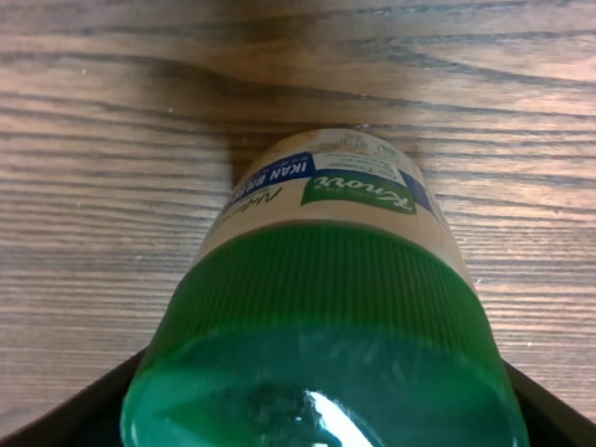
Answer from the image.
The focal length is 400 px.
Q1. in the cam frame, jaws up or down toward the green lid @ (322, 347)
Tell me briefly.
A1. Up, in the camera frame.

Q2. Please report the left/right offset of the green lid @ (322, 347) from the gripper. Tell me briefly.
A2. Best guess: 0.2 cm to the right.

